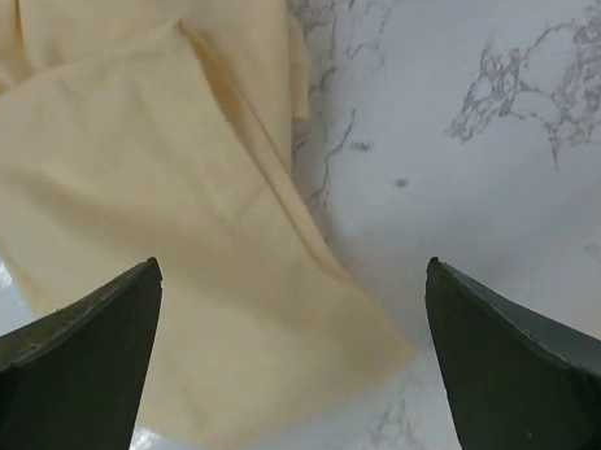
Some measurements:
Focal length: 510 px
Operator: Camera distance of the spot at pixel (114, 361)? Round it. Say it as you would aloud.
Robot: Eleven centimetres.
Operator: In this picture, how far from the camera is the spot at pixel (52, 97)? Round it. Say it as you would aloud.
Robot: Twenty-one centimetres.
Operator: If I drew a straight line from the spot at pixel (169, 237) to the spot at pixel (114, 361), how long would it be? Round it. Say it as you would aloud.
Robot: Eleven centimetres.
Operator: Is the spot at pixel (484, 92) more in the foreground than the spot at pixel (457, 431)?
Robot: No.
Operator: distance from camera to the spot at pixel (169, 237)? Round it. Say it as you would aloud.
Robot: Twenty-two centimetres.
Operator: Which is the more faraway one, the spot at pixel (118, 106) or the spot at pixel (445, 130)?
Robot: The spot at pixel (445, 130).
